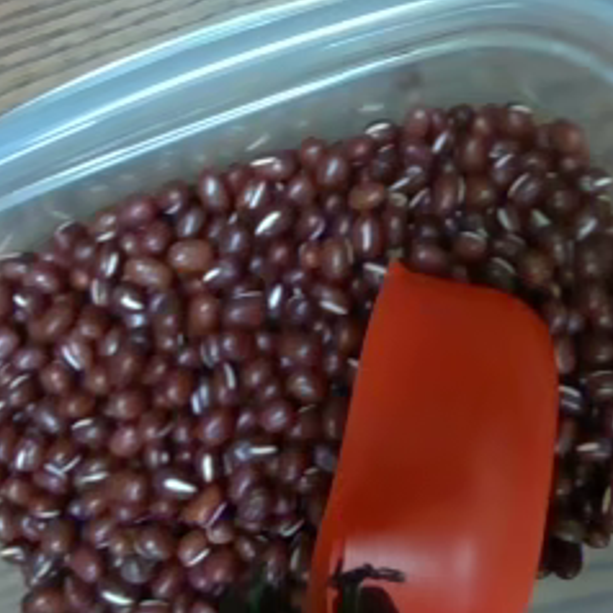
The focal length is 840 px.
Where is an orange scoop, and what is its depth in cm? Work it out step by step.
Position in the image: (436, 508)
Edge pixels: (341, 449), (547, 497)
Size in pixels = sqrt((547 - 341)^2 + (497 - 449)^2) = 212 px
Actual size ≈ 3.2 cm
Depth = focal length * actual size / size in pixels = 840 * 3.2 / 212 = 12.7 cm
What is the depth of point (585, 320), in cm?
15.2
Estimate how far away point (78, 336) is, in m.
0.154
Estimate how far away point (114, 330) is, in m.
0.154
